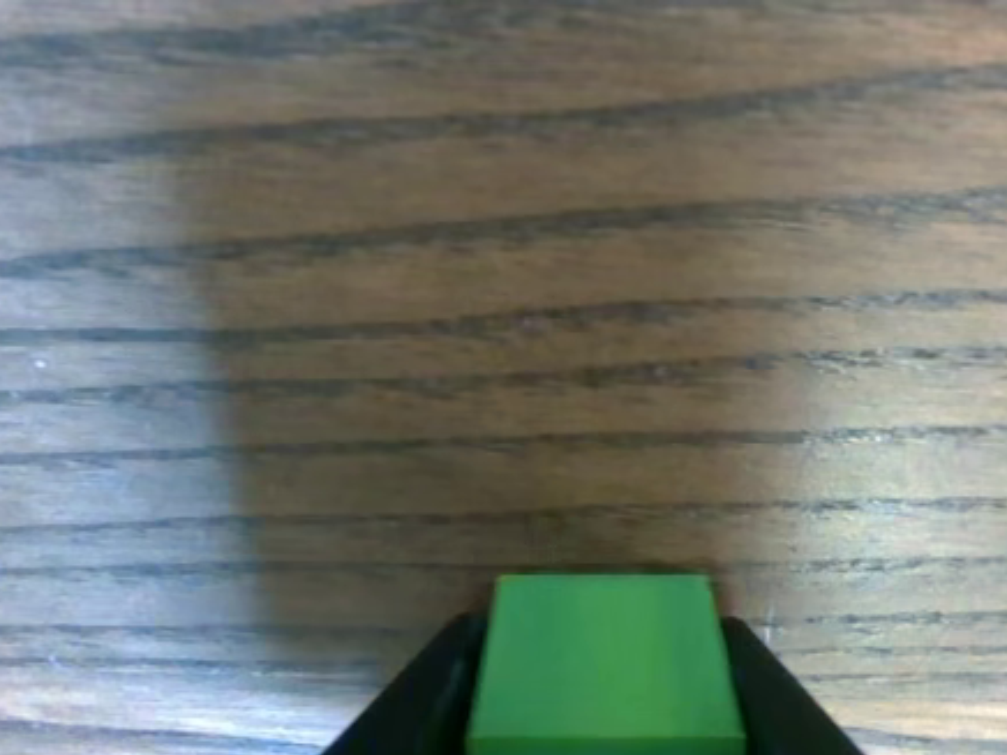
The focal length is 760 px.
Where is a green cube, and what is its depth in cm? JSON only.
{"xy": [606, 723], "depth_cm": 7.4}
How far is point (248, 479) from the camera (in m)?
0.092
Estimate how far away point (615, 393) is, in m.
0.088
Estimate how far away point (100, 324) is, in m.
0.085
